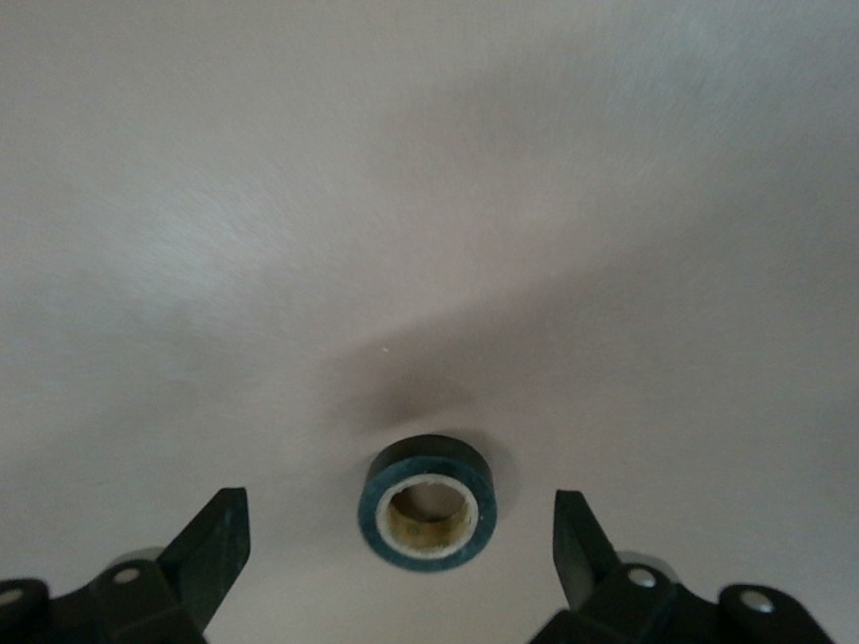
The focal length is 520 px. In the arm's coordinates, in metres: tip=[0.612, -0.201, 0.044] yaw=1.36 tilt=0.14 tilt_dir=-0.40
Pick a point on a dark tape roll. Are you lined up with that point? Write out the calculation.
Dark tape roll: at (426, 502)
Going straight down, the gripper lands at: (407, 477)
Error right in the picture: about 0.006 m
Error up in the picture: about -0.021 m
Picture right, in the arm's axes = (cos(yaw), sin(yaw)) = (cos(1.36), sin(1.36)) = (0.209, 0.978)
Picture up, in the arm's axes = (-sin(yaw), cos(yaw)) = (-0.978, 0.209)
Move = error right * picture right + error up * picture up = 0.006 * (0.209, 0.978) + (-0.021) * (-0.978, 0.209) = (0.022, 0.001) m
Goal = tip + move = (0.612, -0.201) + (0.022, 0.001) = (0.634, -0.200) m
Length of the move = sqrt(0.022^2 + 0.001^2) = 0.022 m
Lined up (within 0.02 m)? 0.022 >= 0.02, so no
